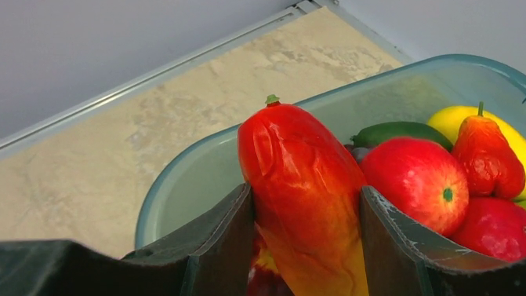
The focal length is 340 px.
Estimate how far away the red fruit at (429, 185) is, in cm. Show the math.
Physical size: about 7.2 cm
Endpoints: (380, 144), (464, 214)
Size in the image = sqrt((464 - 380)^2 + (214 - 144)^2) = 109 px
Distance = focal length * physical size / size in the image = 340 * 7.2 / 109 = 22.5 cm
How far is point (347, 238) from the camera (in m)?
0.131
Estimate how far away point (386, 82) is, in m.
0.315
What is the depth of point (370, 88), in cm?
31.0
